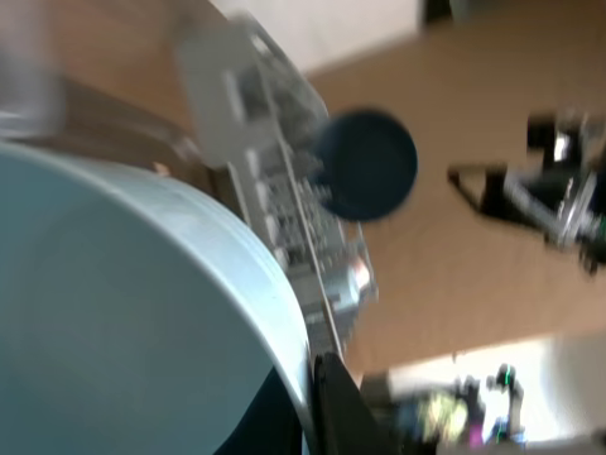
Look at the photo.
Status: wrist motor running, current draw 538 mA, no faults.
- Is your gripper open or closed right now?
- Closed on something
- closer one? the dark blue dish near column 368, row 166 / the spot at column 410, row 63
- the dark blue dish near column 368, row 166
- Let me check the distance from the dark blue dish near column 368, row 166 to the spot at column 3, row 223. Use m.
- approximately 0.661 metres
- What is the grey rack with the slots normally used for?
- Holding dishes while they dry
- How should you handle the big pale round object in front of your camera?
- Hold it steady and avoid knocks
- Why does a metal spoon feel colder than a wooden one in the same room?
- Metal conducts heat away from your skin faster than wood does.
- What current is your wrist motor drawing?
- 538 mA
